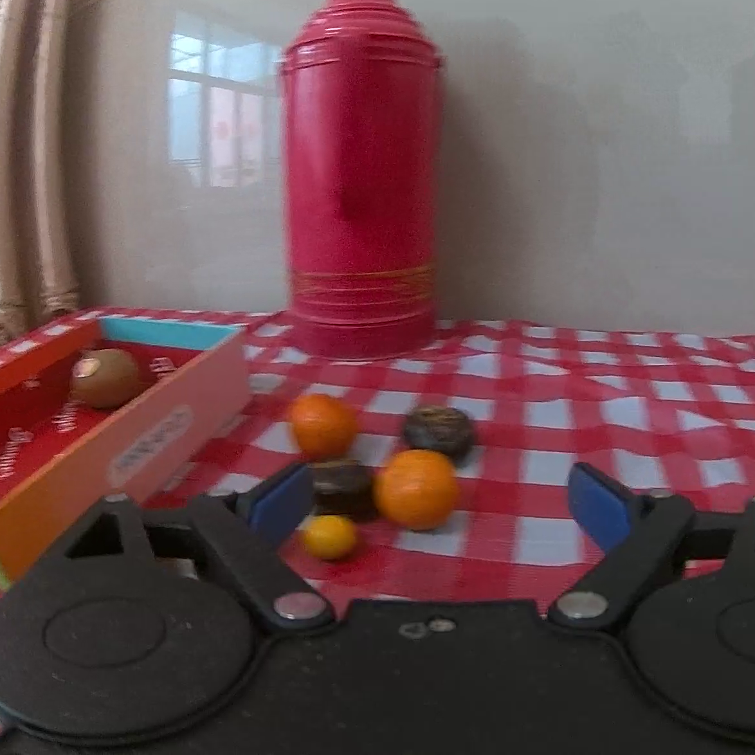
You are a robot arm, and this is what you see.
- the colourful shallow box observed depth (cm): 25
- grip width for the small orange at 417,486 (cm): 4
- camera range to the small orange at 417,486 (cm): 21
